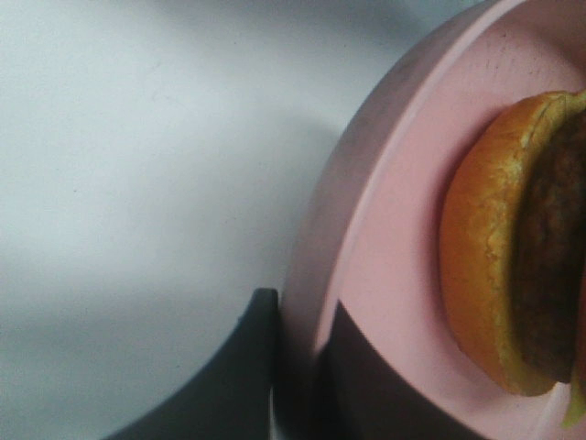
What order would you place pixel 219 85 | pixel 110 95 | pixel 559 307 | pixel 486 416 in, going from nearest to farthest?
pixel 559 307 < pixel 486 416 < pixel 110 95 < pixel 219 85

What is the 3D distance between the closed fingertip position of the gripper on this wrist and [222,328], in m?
0.137

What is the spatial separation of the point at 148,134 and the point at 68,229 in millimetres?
53

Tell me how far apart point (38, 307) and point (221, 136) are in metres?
0.110

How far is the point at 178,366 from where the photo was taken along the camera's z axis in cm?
23.2

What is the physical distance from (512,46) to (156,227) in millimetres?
161

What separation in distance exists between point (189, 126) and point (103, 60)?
0.150 ft

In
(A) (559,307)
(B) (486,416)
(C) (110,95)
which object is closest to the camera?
(A) (559,307)

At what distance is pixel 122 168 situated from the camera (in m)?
0.200

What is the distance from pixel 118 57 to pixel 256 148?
0.081 m

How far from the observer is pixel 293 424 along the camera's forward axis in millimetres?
91

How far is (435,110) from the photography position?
13.2 centimetres

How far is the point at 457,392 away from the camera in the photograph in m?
0.155

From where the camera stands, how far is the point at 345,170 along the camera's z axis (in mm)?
96

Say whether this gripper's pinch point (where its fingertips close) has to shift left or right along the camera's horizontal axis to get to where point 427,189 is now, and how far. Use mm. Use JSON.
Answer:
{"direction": "right", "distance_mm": 41}

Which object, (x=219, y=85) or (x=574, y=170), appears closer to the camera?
(x=574, y=170)

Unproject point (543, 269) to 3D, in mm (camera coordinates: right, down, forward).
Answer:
(67, 18, 124)

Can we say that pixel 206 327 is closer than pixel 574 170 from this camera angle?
No

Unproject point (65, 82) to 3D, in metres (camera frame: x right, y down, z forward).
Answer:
(-0.089, -0.047, 0.181)

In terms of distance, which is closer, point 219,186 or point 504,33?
point 504,33

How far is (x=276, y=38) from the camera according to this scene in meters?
0.245

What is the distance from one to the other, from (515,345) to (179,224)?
0.151 m

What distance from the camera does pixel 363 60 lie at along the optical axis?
0.290m

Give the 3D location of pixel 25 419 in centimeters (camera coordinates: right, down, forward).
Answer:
(-10.9, 8.8, 18.8)

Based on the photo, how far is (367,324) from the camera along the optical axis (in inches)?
5.08

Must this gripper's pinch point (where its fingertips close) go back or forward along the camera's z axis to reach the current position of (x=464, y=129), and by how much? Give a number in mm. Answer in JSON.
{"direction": "forward", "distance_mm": 23}

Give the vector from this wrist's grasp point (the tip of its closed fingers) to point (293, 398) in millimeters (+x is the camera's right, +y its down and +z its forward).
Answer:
(0, 7, -30)
